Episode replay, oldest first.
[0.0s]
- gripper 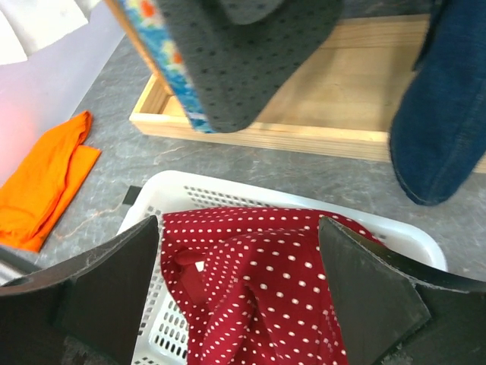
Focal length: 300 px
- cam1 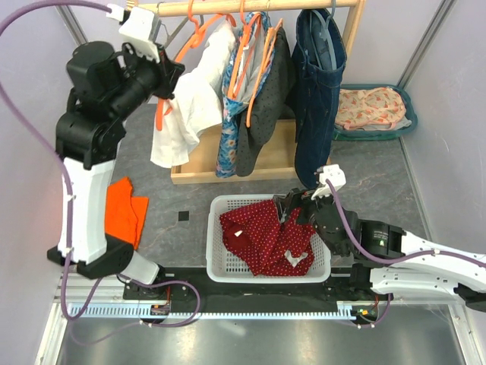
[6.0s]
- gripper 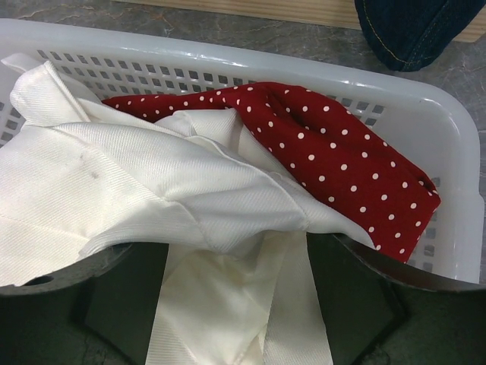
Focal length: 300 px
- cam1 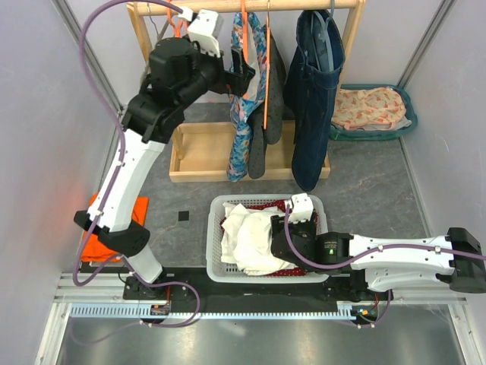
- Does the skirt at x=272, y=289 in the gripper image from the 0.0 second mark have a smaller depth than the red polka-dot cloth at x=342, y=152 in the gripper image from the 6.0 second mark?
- no
